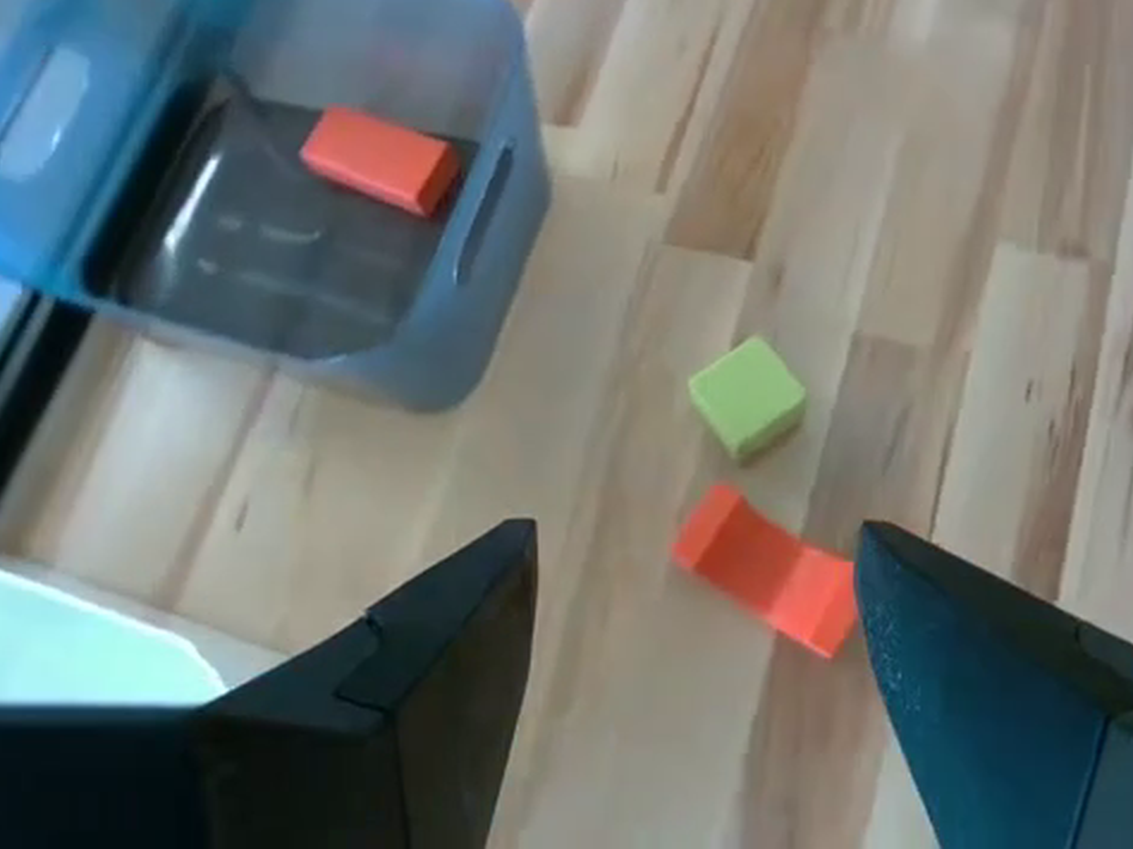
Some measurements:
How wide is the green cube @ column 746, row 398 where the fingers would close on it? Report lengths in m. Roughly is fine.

0.03 meters

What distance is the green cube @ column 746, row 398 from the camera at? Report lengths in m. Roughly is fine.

0.27 meters

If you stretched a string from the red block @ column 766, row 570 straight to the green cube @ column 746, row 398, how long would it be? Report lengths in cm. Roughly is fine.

6 centimeters

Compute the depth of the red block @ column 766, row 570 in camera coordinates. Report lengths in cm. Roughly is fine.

26 centimeters

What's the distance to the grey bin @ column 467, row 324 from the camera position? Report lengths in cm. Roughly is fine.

27 centimeters

